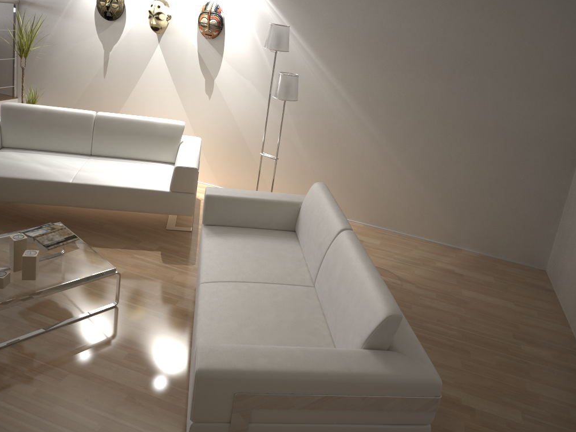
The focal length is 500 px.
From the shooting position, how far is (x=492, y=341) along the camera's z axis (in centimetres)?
326

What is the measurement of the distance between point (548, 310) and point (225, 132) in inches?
120

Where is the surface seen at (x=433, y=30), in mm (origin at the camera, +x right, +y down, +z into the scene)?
(1191, -1504, 3927)

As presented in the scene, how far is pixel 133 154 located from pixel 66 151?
21.1 inches

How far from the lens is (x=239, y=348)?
1.91 metres

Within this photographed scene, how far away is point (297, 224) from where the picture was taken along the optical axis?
329cm

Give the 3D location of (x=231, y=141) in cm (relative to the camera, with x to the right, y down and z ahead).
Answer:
(-55, -71, 479)

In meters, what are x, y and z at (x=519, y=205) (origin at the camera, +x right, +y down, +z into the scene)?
(1.93, -0.09, 4.22)

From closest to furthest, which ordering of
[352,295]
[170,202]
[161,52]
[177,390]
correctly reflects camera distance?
[352,295], [177,390], [170,202], [161,52]

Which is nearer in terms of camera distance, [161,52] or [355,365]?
[355,365]

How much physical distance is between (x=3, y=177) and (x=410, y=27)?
130 inches

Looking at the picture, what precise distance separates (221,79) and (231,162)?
808 mm

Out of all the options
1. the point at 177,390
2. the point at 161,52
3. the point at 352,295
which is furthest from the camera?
the point at 161,52

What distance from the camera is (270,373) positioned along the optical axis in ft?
5.98

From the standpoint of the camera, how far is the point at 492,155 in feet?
13.6

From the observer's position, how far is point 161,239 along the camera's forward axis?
151 inches

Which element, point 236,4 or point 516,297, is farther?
point 236,4

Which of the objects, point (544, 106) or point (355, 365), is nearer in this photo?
point (355, 365)

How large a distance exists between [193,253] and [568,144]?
3032mm

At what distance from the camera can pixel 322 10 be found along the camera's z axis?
4121mm

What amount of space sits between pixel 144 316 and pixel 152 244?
872 millimetres

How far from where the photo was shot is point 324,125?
4461 mm

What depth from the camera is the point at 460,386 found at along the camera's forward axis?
2828 mm
